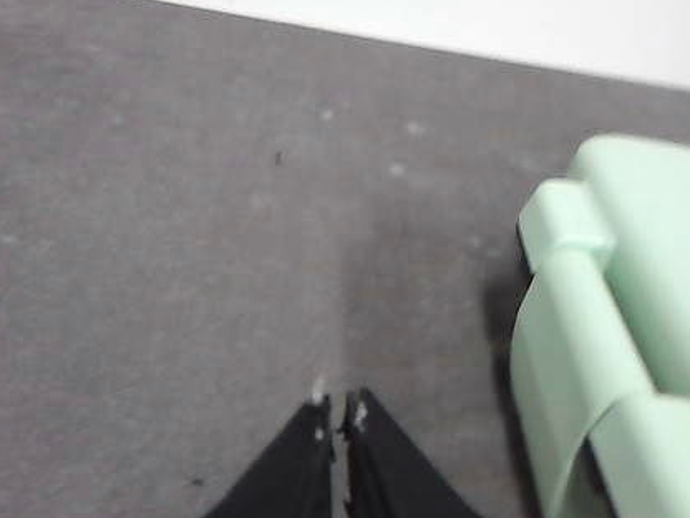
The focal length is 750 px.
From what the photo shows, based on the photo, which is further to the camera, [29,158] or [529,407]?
[29,158]

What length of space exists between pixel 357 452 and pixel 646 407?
0.134 meters

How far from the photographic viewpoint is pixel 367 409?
111 mm

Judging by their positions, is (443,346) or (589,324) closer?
(589,324)

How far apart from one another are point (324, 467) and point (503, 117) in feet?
1.703

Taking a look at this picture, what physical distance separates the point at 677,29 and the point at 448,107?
0.268 metres

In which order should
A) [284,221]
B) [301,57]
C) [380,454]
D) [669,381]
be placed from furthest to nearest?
[301,57] > [284,221] > [669,381] > [380,454]

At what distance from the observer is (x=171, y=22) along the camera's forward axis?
25.32 inches

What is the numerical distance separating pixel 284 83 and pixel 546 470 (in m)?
0.389

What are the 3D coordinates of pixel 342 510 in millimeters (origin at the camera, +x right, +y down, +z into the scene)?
(-1, 85, 259)

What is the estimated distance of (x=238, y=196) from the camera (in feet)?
1.367

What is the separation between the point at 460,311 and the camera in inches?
14.31

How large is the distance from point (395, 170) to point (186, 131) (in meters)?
0.134

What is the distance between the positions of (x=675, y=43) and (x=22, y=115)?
0.573 metres

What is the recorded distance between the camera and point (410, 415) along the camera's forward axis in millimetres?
301

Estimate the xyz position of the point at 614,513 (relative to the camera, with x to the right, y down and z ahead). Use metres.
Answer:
(0.071, 0.067, 0.202)

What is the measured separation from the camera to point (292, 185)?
438 millimetres

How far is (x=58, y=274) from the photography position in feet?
1.100

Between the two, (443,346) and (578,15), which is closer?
(443,346)

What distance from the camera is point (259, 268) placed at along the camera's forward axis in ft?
1.196

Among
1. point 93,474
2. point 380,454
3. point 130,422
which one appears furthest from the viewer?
point 130,422

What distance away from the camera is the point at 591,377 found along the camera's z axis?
0.756ft

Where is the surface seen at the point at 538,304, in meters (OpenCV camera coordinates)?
(0.071, 0.017, 0.279)
